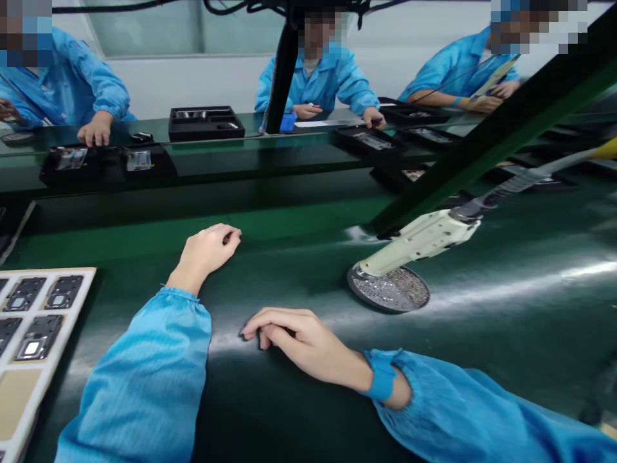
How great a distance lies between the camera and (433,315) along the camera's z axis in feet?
1.380

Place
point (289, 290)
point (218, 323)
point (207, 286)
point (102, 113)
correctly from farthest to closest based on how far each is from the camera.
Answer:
point (102, 113) > point (289, 290) > point (207, 286) > point (218, 323)

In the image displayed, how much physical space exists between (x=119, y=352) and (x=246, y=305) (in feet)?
0.610

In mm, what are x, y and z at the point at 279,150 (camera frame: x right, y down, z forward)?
(-114, -428, 857)

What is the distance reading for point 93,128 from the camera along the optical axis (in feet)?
1.573

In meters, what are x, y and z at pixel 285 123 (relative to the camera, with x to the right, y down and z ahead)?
(-0.091, -0.567, 0.866)

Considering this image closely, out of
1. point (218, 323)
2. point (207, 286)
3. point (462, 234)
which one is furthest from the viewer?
point (207, 286)

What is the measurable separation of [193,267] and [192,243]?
0.062 m

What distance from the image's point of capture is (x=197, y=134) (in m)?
0.707

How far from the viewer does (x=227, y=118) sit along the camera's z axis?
2.849ft

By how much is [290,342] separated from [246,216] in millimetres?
343

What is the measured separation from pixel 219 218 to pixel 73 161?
0.559 meters

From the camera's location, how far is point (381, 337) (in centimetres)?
35.7

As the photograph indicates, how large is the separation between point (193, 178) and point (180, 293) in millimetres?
475

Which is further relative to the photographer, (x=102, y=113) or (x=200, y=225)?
(x=102, y=113)

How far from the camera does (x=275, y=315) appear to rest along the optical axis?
0.257 m

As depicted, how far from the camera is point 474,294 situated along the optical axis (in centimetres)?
48.2

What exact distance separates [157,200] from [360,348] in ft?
1.797

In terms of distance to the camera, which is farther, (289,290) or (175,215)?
(175,215)

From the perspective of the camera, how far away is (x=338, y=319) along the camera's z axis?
358mm

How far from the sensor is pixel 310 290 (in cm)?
38.0

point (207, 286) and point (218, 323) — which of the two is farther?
point (207, 286)

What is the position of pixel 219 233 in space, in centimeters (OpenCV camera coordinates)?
(-14.3, 0.3, 32.5)
